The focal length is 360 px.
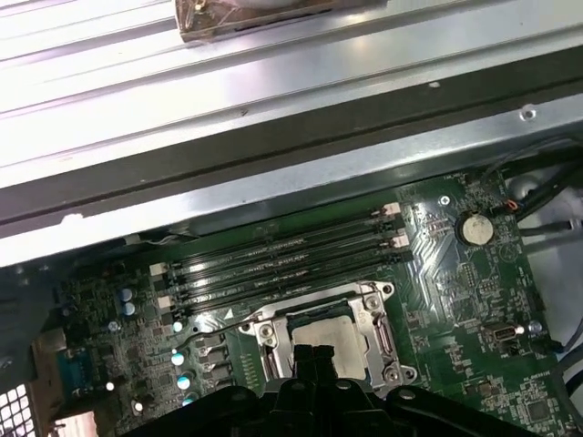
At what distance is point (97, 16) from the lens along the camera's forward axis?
0.887 feet

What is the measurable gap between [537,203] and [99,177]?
0.269 m

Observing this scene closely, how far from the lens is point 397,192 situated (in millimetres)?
238

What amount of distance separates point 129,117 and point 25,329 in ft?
0.533

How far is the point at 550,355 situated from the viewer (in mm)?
232

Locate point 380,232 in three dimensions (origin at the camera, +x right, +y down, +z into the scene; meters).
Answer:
(0.058, 0.006, 0.231)

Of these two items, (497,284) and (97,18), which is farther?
(97,18)

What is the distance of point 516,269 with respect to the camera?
0.774 feet

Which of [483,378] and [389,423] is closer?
[389,423]

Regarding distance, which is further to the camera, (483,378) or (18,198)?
(483,378)

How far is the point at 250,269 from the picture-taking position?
0.765 ft

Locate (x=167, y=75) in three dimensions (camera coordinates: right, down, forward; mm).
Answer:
(-92, -111, 270)

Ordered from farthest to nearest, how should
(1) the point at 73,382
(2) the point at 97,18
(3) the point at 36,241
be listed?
(2) the point at 97,18, (1) the point at 73,382, (3) the point at 36,241

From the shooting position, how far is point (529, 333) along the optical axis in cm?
23.3

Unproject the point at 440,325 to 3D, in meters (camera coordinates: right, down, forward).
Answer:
(0.098, 0.067, 0.233)

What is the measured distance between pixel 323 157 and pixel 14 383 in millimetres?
206

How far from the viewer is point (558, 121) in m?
0.090

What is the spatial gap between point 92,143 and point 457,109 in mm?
261

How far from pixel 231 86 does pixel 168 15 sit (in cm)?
7.2

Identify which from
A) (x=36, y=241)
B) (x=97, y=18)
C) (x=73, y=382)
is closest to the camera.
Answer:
(x=36, y=241)

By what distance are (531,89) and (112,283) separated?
0.238m

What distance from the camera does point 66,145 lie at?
0.874ft

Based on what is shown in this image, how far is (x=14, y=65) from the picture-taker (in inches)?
10.54
